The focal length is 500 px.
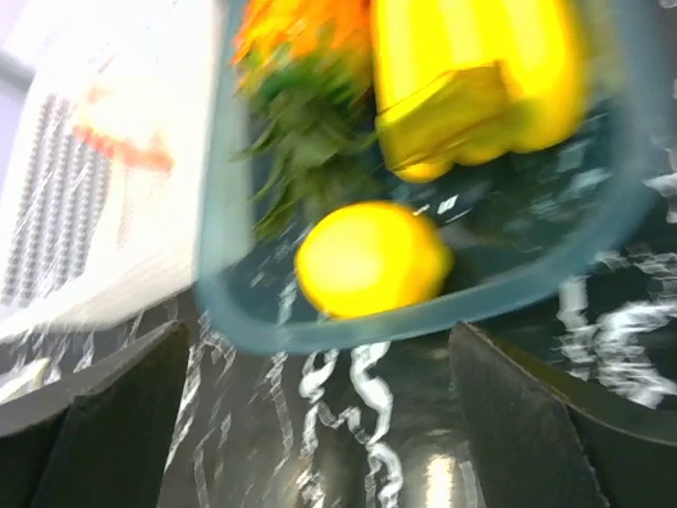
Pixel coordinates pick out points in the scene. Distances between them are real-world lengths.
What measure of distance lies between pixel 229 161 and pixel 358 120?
3.68 inches

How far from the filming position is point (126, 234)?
0.508 m

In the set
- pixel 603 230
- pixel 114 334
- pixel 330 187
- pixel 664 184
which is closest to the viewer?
pixel 603 230

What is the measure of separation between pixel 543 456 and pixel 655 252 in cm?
19.4

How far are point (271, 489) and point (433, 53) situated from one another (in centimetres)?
28.2

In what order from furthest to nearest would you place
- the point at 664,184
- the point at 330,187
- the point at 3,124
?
1. the point at 3,124
2. the point at 330,187
3. the point at 664,184

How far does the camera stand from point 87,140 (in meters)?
0.550

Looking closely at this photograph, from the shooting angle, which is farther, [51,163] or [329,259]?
[51,163]

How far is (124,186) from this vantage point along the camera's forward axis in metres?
0.543

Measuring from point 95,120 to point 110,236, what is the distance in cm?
11.7

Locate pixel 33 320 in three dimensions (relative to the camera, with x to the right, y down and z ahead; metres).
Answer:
(-0.224, 0.049, 0.358)

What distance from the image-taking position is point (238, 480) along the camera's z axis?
33.2 cm

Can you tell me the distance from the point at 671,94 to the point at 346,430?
254 mm

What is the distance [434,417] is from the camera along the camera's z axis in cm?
27.2

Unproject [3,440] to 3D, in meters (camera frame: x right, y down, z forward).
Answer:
(-0.044, 0.024, 0.063)

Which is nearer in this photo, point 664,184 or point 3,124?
point 664,184

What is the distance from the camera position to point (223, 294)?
11.40 inches

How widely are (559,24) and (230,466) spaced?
1.096ft

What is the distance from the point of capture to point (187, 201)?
1.029 ft

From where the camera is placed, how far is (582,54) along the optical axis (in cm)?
26.0

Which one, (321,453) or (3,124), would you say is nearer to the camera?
(321,453)

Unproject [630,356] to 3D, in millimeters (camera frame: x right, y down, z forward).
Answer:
(134, 47, 231)

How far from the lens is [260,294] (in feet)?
1.003
